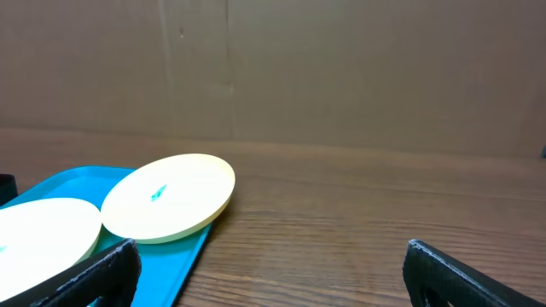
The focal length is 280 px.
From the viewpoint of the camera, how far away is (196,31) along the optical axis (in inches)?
22.16

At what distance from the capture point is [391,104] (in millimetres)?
572

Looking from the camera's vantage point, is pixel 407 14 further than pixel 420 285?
Yes

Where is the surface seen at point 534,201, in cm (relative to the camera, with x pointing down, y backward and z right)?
(7.9, -43.7, 42.0)

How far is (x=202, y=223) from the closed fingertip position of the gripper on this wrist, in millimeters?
266

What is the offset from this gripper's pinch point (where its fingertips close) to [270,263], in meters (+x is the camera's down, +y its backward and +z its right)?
(0.095, -0.228, 0.001)

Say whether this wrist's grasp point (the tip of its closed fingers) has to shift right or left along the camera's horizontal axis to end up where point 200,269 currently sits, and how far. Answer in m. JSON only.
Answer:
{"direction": "left", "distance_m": 0.079}

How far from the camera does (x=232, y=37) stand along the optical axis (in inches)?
22.01

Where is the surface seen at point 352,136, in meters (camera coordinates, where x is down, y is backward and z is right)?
(-0.034, -0.612, 0.182)

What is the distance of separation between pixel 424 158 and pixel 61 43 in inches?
32.68

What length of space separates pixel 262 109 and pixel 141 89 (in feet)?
0.932

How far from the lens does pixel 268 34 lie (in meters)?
0.548

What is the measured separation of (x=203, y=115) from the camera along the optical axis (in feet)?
2.095

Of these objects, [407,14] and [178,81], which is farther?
[178,81]

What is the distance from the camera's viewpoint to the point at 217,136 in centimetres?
65.5

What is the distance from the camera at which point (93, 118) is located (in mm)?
682

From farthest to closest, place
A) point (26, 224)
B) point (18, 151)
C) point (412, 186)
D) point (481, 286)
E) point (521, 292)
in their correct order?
point (18, 151)
point (412, 186)
point (26, 224)
point (521, 292)
point (481, 286)

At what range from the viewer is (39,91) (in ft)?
2.202

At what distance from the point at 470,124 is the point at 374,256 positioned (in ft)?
1.361

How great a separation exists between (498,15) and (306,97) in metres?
0.363

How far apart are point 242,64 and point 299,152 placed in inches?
8.70

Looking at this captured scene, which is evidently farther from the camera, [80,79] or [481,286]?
[80,79]

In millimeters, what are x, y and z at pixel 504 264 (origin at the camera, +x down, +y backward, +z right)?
(132, -323, 275)

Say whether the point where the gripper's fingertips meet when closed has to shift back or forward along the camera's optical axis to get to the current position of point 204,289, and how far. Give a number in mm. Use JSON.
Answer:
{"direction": "forward", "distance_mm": 195}

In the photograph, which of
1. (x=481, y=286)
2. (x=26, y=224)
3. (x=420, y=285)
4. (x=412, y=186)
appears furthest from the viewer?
(x=412, y=186)

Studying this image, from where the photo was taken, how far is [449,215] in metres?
0.404

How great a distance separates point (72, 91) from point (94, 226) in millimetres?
469
